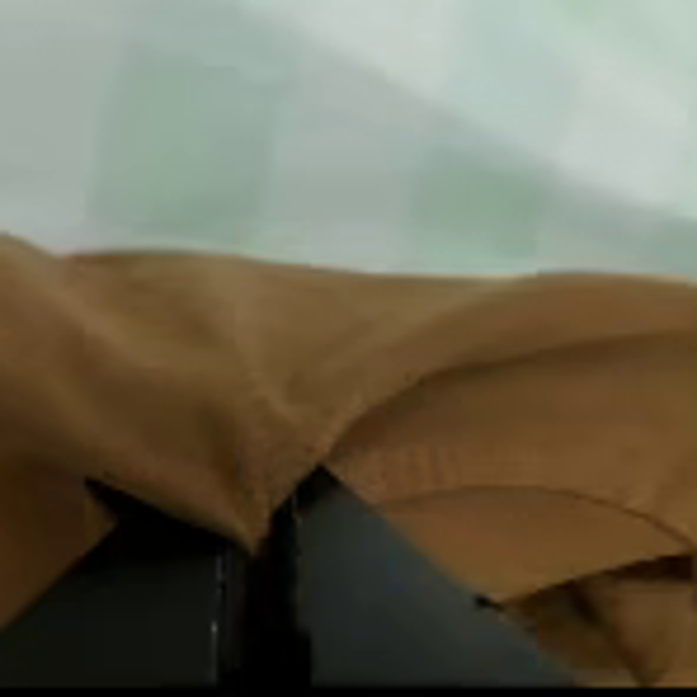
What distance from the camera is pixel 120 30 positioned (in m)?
0.232

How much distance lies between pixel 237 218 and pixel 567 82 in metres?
0.095

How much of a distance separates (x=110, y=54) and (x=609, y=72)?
13.1cm

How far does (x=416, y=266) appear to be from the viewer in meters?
0.273

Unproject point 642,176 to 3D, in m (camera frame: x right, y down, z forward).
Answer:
(0.077, -0.045, 0.301)

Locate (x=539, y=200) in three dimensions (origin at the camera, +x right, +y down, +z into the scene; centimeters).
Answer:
(4.8, -3.7, 28.8)

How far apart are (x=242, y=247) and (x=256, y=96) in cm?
3.3

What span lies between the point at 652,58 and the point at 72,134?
154 mm

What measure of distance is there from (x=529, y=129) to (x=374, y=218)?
0.156ft

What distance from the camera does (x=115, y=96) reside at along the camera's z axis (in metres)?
0.233

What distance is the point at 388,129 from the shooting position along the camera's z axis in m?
0.263

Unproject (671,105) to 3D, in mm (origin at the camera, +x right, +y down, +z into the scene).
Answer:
(85, -64, 301)

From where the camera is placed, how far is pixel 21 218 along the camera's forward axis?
0.229 metres

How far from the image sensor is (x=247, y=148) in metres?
0.249

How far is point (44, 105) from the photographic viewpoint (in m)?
0.227

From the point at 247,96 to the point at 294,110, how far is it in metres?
0.012

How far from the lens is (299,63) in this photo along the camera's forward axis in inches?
9.92

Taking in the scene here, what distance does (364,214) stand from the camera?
0.266m
